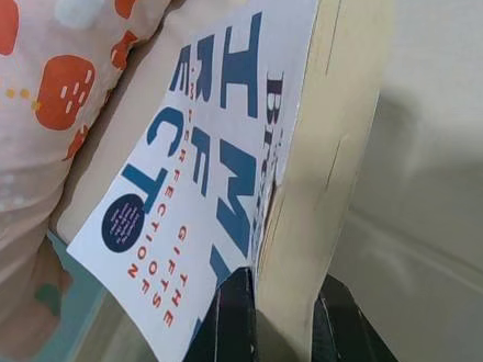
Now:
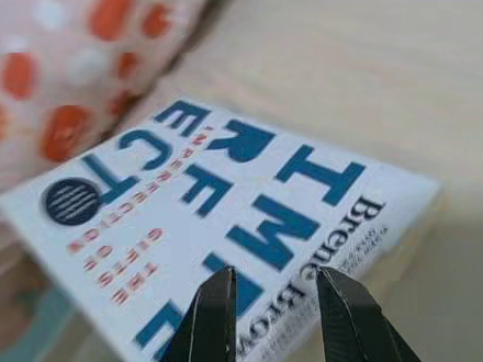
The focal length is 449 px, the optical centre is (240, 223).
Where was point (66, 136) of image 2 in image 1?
[67, 96]
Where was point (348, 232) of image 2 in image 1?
moved
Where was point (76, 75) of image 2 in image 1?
[68, 15]
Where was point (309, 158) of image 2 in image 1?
moved
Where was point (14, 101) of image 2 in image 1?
out of view
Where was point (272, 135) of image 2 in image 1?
moved
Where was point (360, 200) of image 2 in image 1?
moved
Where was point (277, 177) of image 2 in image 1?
moved
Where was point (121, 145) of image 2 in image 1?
moved
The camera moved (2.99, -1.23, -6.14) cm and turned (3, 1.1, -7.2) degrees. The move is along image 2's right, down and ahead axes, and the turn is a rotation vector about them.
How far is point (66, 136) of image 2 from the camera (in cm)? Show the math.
Same point in image 1: (67, 96)
Lens distortion: small
Corrected for the turn = (67, 96) rotated by (-3, -1.1, 7.2) degrees = (75, 99)
Parallax in y = 99 - 136 = -37 px
Pixels from centre = 99 - 223 = -124 px
Depth = (focal length * move down - pixels from centre * move ahead) / parallax = (449 * (-1.23) - (-124) * (-6.14)) / (-37) = (-552.27 - 761.36) / (-37) = -1313.63 / (-37) = 35.5 cm
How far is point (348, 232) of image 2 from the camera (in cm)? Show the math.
Same point in image 1: it moved, so can't triangulate
Depth: about 20.0 cm
